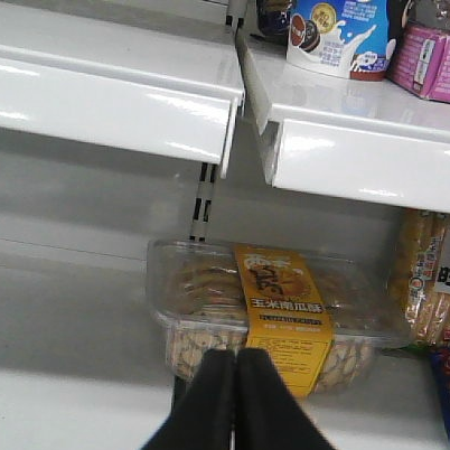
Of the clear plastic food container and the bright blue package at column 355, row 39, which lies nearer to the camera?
bright blue package
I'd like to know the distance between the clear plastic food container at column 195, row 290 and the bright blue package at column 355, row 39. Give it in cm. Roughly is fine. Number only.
25
